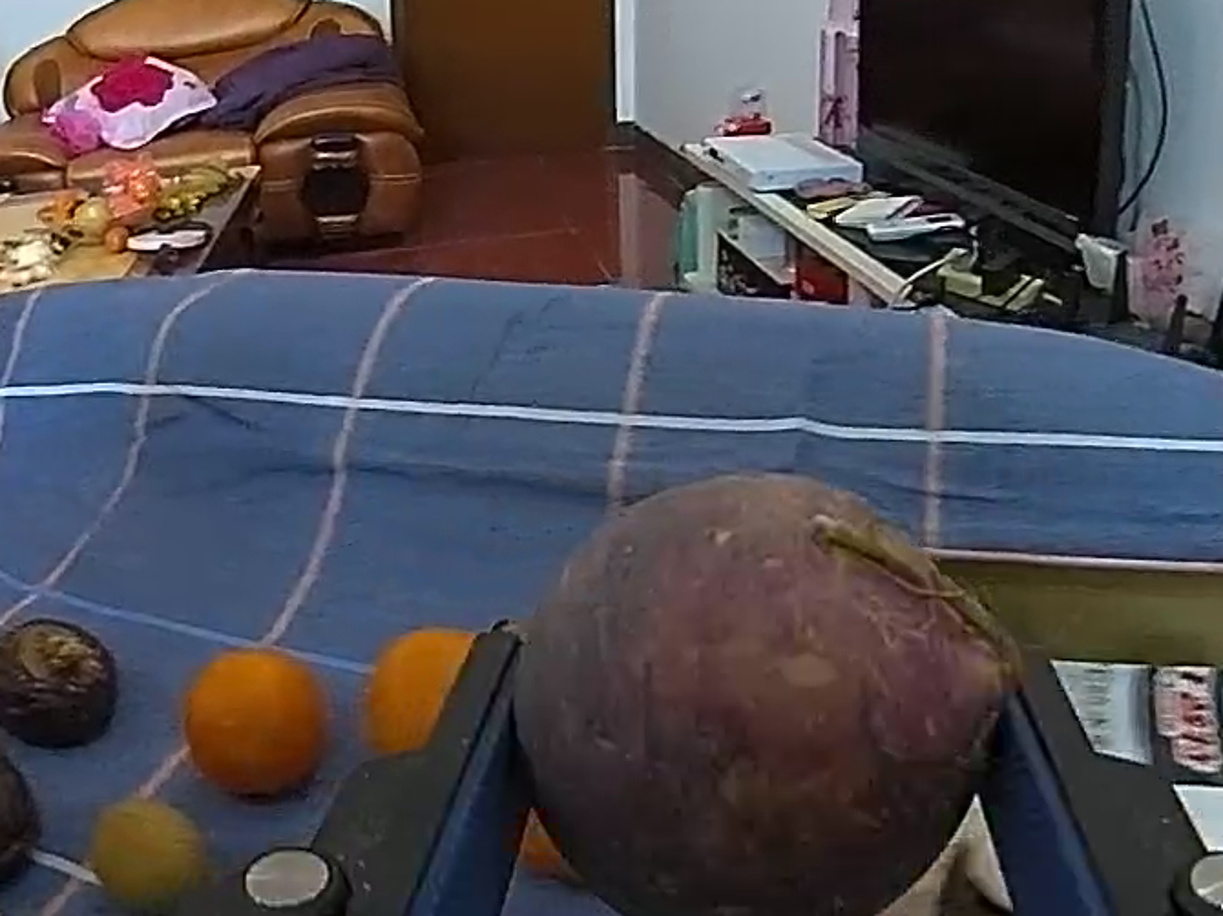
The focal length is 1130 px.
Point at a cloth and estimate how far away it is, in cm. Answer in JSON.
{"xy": [334, 57], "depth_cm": 330.6}
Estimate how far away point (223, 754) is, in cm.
22.3
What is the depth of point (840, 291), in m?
1.853
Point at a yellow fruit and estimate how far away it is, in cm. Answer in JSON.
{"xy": [143, 849], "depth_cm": 19.2}
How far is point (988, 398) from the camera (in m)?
0.318
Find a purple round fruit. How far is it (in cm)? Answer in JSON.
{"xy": [760, 699], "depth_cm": 9.0}
